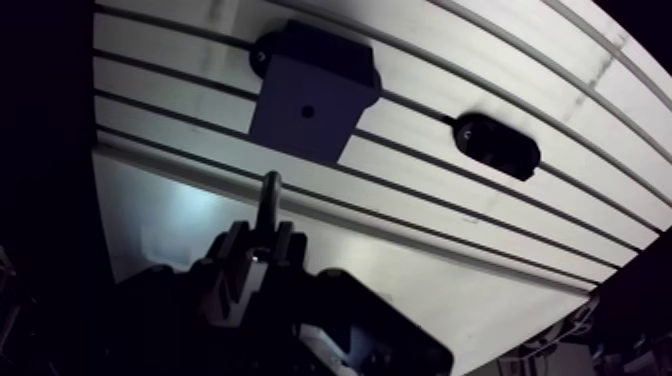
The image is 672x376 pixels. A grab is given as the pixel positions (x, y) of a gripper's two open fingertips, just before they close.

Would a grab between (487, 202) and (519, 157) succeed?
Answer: No

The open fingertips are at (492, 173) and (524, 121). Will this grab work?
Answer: Yes

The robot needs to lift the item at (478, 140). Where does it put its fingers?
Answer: [[489, 170], [518, 120]]

